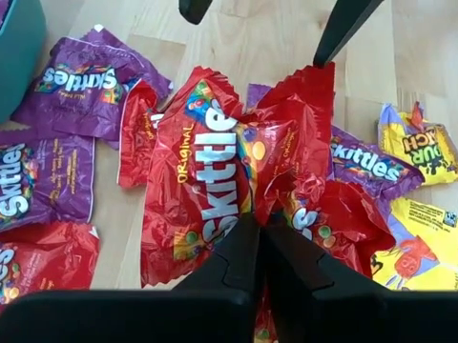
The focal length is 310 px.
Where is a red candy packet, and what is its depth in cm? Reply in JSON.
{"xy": [140, 119], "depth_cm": 21.4}
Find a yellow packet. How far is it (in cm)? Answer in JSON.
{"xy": [425, 148], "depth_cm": 22.4}
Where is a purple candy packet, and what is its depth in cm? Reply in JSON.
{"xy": [34, 165], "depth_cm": 19.6}
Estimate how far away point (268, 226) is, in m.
0.093
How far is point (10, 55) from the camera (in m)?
0.186
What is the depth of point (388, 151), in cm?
22.9
